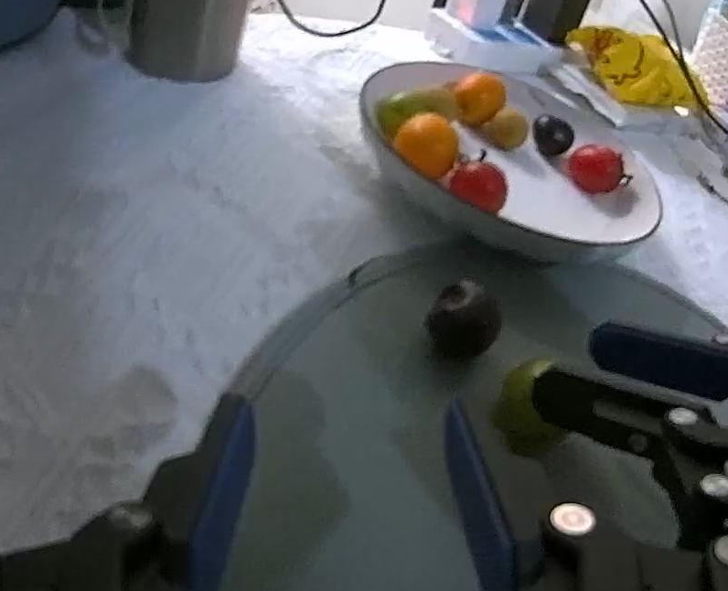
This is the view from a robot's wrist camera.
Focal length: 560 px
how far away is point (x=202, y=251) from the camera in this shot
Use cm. It's 21.2 centimetres away.
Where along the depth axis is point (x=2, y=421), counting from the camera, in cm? Estimated at 14.1 centimetres.
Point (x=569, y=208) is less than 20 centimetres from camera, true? no
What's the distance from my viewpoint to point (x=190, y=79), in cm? Point (x=190, y=79) sits about 29.8 centimetres away.
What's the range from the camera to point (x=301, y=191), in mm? Roughly 255 millimetres.
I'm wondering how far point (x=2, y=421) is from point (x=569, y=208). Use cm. Approximately 28.6 centimetres.
